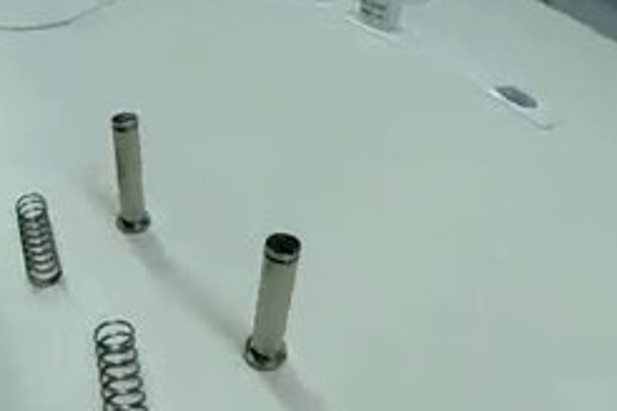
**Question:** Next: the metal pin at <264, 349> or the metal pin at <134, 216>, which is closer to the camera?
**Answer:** The metal pin at <264, 349> is nearer the lens.

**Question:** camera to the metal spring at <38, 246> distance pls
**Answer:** Around 233mm.

